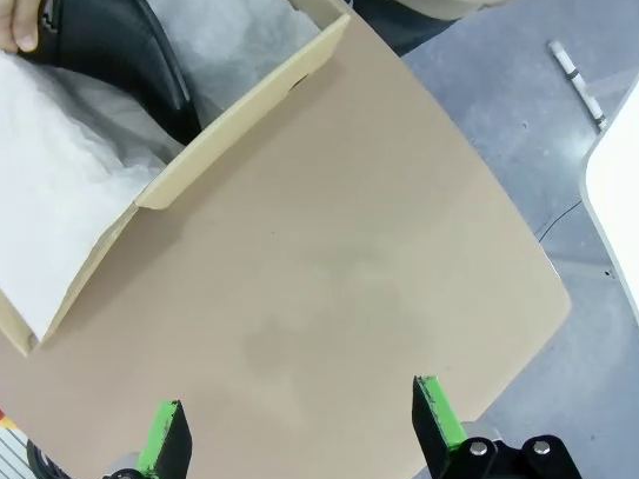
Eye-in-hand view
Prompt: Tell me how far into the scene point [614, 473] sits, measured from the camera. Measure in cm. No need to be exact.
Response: about 140 cm

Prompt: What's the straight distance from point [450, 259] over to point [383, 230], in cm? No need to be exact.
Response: about 6 cm

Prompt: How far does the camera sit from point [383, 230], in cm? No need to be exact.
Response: about 31 cm

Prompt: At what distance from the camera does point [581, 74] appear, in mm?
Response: about 1265 mm

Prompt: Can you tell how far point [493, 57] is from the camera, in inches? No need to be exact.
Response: about 49 in

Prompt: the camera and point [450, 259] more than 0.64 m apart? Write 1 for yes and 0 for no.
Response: 0

